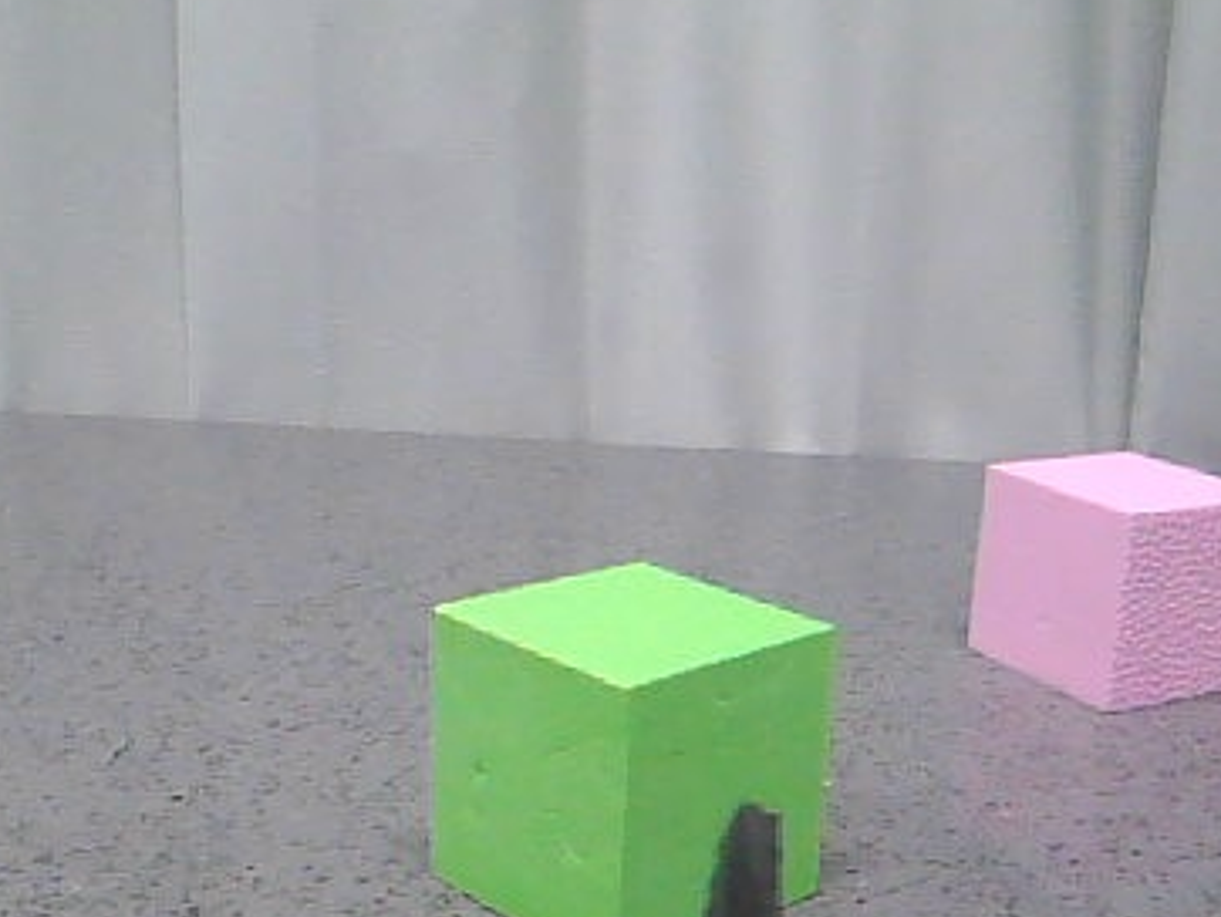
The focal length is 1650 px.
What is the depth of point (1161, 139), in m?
0.741
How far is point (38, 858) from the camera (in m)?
0.360
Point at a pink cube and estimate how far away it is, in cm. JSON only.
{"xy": [1121, 561], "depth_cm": 46.6}
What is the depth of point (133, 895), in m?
0.348
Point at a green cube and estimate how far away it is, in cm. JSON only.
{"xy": [625, 702], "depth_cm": 30.5}
